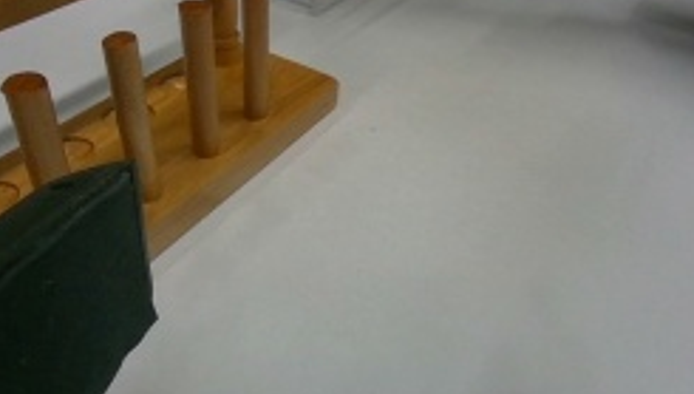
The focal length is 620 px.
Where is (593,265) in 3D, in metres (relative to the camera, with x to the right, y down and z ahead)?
(0.090, 0.025, 0.219)

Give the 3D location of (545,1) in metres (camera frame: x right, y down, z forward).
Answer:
(0.132, -0.130, 0.393)

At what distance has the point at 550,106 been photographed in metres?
0.298

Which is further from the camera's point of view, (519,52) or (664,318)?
(519,52)

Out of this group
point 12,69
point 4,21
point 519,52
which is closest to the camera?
point 4,21

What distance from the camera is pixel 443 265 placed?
21.6cm

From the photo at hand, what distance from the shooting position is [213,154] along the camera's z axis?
9.03 inches

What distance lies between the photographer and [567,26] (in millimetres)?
366

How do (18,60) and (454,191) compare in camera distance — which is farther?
(18,60)

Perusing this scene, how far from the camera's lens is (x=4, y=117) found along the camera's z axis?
0.872 ft

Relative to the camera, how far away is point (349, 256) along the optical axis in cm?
21.7

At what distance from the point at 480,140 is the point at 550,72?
3.22 inches

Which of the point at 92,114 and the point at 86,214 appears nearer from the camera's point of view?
the point at 86,214

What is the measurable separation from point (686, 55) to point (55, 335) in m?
0.376

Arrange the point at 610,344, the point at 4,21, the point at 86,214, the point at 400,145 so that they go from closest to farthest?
the point at 86,214 < the point at 4,21 < the point at 610,344 < the point at 400,145

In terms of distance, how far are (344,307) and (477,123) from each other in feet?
0.409

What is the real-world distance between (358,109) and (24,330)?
231 mm

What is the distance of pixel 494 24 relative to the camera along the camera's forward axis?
0.364m

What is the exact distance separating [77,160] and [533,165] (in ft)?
0.589

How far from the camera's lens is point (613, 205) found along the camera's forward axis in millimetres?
245

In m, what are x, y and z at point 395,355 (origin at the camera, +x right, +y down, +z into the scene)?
(0.015, 0.048, 0.188)

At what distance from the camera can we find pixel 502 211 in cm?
23.8

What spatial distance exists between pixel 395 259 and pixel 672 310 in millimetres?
97
